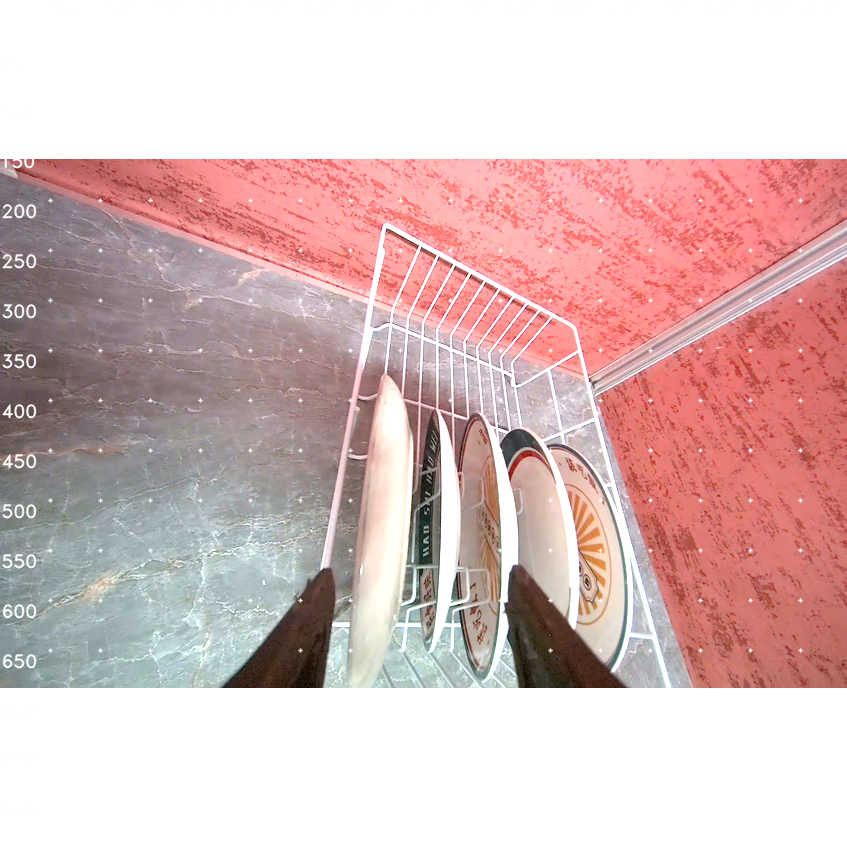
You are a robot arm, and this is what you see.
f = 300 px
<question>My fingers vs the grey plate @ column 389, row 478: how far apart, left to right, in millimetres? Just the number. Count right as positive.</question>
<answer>-16</answer>
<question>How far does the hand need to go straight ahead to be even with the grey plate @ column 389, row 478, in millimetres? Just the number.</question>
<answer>59</answer>
